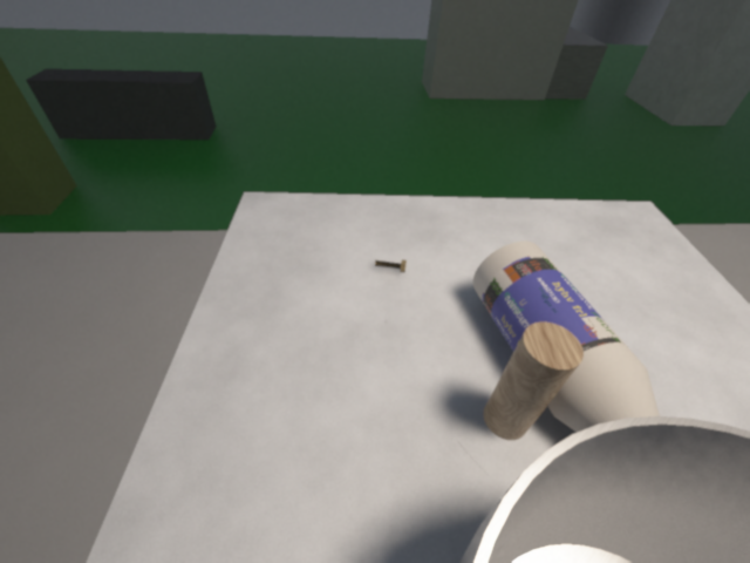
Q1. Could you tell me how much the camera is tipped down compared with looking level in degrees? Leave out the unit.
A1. 45

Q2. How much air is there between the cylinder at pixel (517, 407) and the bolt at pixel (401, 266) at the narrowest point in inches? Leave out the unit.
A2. 5

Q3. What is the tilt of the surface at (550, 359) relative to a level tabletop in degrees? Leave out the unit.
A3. 1

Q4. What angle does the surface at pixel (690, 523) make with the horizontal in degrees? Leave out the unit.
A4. 78

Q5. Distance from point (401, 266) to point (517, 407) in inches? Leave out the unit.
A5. 6

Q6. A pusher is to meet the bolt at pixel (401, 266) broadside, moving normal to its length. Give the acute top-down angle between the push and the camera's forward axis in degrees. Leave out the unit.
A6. 8

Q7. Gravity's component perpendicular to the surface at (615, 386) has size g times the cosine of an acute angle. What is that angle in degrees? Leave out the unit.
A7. 31

